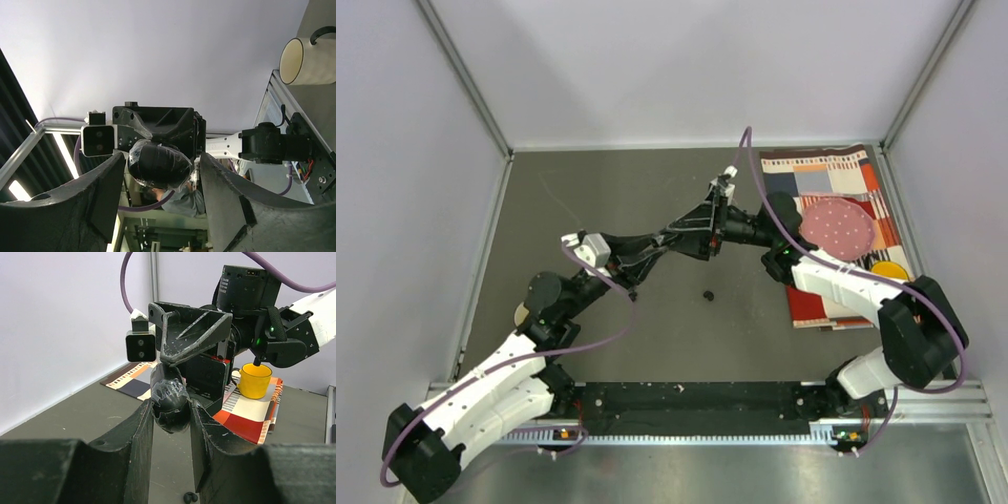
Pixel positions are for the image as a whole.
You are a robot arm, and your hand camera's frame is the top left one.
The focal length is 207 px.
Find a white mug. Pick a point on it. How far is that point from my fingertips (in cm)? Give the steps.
Where the fingertips would meet: pixel (162, 155), depth ≈ 14.9 cm
White mug: pixel (307, 59), depth ≈ 36.2 cm
Forward = object depth − fingertip depth = 36.2 − 14.9 = 21.3 cm
Right of the fingertips ≈ 25.2 cm
Down from the fingertips ≈ -14.0 cm
Distance = √(forward² + right² + down²) = √(21.3² + 25.2² + (-14.0)²) = 35.8 cm
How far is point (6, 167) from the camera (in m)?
0.733
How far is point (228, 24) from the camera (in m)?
0.587
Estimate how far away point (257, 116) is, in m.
0.797
